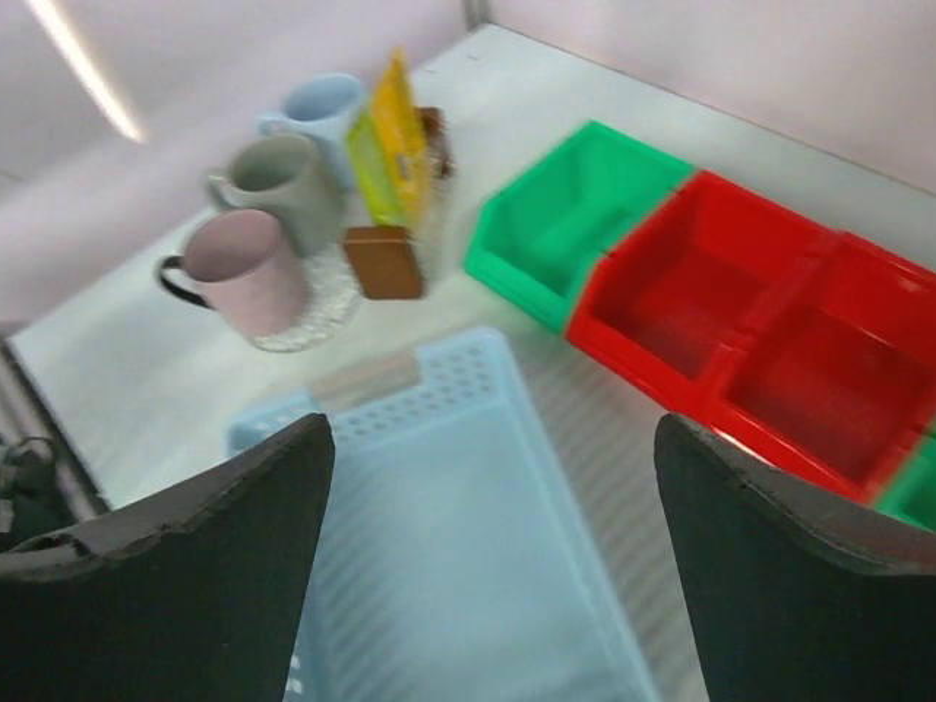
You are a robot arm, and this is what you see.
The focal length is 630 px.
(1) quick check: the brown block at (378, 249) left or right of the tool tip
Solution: left
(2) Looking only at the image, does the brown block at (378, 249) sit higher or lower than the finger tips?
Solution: higher
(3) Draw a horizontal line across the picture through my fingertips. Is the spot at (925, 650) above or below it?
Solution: below
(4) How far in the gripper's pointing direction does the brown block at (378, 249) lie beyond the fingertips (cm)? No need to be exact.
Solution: 33 centimetres
